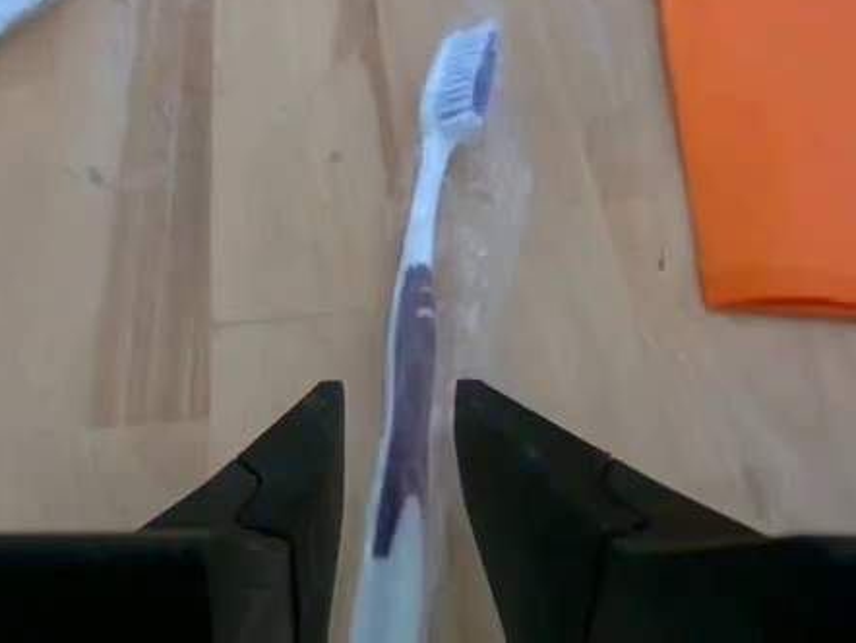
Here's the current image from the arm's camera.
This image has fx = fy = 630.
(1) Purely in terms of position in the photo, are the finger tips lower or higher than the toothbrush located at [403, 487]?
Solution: In the photo, the finger tips appear higher than the toothbrush located at [403, 487].
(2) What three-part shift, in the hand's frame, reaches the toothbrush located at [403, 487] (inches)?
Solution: Measured from the fingertips in the gripper frame, the toothbrush located at [403, 487] lies 0.1 inches right, 0.8 inches down and 0.2 inches forward.
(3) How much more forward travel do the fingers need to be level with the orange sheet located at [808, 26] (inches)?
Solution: Along the tool axis, the orange sheet sits beyond the tool tip by 3.2 inches.
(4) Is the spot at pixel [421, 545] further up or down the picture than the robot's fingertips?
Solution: The spot at pixel [421, 545] is further down in the picture.
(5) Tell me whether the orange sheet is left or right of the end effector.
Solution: To grasp the orange sheet, the jaws have to slide right.
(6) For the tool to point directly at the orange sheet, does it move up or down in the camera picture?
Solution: In this camera frame, the fingers aim at the orange sheet once they move up.
